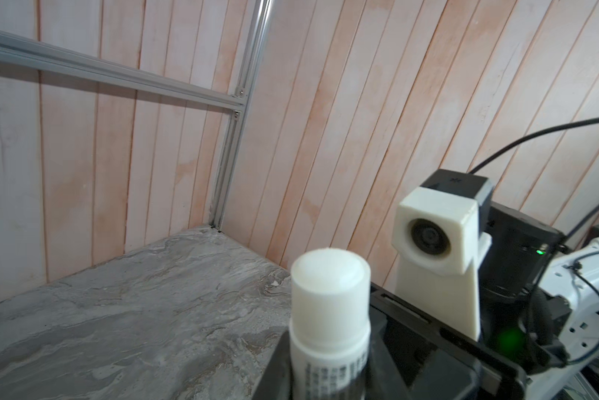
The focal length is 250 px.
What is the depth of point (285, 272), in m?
0.737
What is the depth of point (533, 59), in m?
0.556
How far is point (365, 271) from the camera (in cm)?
7.4
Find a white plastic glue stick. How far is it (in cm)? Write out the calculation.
Pixel: (329, 325)
Edge pixels: (289, 332), (370, 332)
Size in pixels = 370 - 289 = 81 px
Physical size: about 2.4 cm
Distance = focal length * physical size / size in pixels = 250 * 2.4 / 81 = 7.4 cm
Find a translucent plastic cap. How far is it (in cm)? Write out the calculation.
Pixel: (329, 272)
Edge pixels: (291, 300), (369, 300)
Size in pixels = 369 - 291 = 78 px
Physical size: about 2.2 cm
Distance = focal length * physical size / size in pixels = 250 * 2.2 / 78 = 7.1 cm
